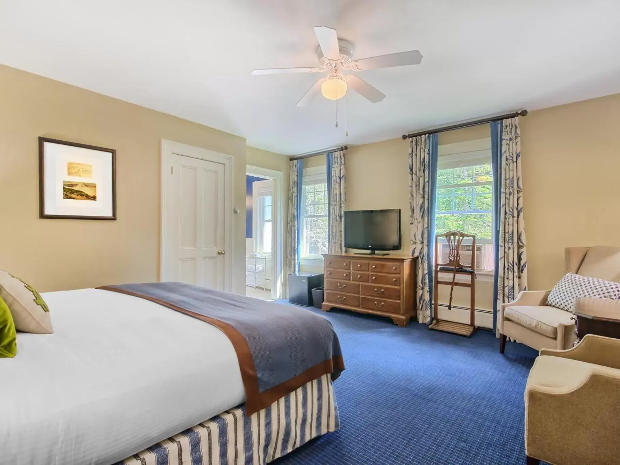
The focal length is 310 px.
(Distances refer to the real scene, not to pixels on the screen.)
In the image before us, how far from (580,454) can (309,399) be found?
117 centimetres

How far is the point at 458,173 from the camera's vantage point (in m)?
4.17

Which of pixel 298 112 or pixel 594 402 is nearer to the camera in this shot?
pixel 594 402

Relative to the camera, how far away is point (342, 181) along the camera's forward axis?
16.5 ft

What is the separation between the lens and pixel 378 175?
15.8 ft

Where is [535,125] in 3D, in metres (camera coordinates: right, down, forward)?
(2.52, -1.20, 3.65)

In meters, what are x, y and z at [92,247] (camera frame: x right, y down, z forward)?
(-2.12, 0.14, 2.97)

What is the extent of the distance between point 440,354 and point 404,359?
40 cm

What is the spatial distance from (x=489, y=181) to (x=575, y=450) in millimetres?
3197

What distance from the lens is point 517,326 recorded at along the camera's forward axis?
9.68ft

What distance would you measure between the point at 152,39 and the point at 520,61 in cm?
280

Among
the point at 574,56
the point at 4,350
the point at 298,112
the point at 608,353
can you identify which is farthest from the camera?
the point at 298,112

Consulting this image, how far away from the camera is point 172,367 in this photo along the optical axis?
114 cm

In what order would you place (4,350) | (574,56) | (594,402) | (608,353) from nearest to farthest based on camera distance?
(4,350) < (594,402) < (608,353) < (574,56)

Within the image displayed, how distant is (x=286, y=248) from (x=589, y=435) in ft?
15.2

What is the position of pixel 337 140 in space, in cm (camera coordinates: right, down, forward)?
(40, -139, 475)

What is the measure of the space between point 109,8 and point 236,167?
8.50ft

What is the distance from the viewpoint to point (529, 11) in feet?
6.56

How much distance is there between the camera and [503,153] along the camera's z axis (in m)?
3.71

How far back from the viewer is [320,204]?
552 centimetres

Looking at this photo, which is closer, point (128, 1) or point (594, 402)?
point (594, 402)

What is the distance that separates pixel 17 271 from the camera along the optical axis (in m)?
2.51

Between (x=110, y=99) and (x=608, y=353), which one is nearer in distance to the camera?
(x=608, y=353)
